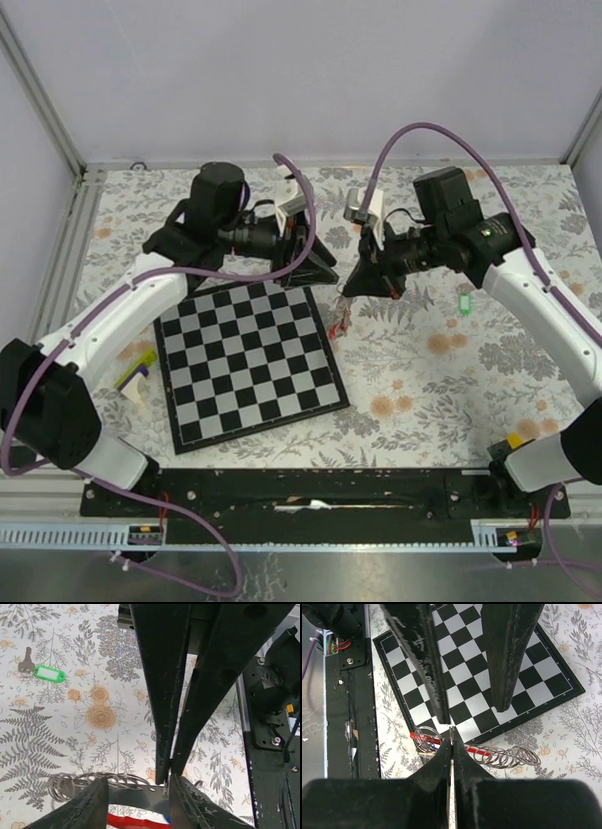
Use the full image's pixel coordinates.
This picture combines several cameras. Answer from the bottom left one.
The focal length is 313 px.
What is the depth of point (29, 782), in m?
0.411
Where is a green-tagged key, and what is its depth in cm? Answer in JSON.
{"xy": [48, 674], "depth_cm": 49.4}
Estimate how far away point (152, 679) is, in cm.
13.2
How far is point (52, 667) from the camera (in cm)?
50.1
